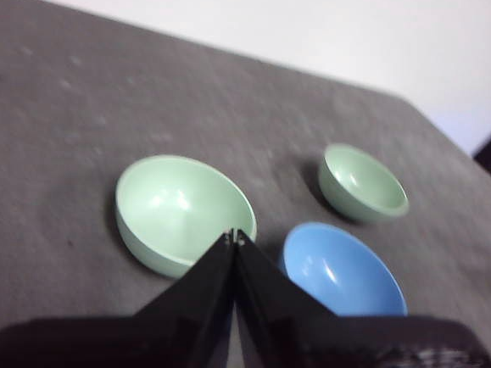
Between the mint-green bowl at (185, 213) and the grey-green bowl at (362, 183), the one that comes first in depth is the mint-green bowl.
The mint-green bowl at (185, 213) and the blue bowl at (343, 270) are 188 millimetres apart.
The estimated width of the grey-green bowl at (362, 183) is 129 millimetres.
